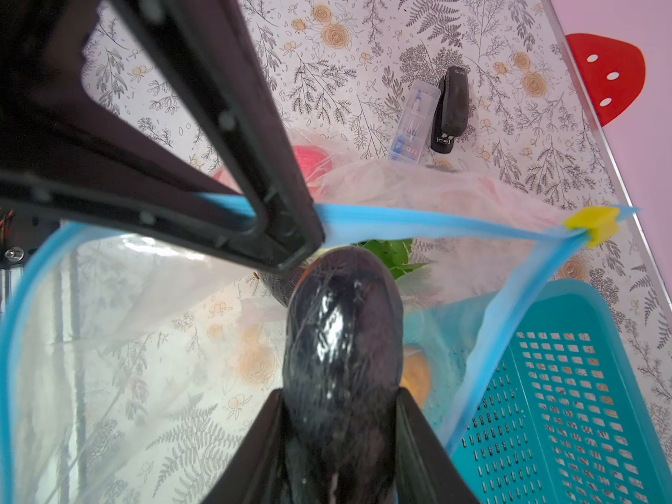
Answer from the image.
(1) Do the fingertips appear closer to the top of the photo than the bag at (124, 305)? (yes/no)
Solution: No.
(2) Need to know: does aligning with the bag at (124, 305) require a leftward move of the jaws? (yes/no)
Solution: Yes.
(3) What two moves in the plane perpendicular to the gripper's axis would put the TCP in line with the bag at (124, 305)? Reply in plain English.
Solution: To center the bag at (124, 305) on the tool axis, the gripper moves 239 millimetres left and 113 millimetres down.
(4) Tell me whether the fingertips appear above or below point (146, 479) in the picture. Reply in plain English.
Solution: In the picture, the fingertips are above point (146, 479).
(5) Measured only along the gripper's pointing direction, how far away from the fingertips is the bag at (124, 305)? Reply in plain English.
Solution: For the fingertips to be even with the bag at (124, 305), the arm must advance 196 millimetres.
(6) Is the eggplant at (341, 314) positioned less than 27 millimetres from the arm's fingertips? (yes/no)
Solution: No.
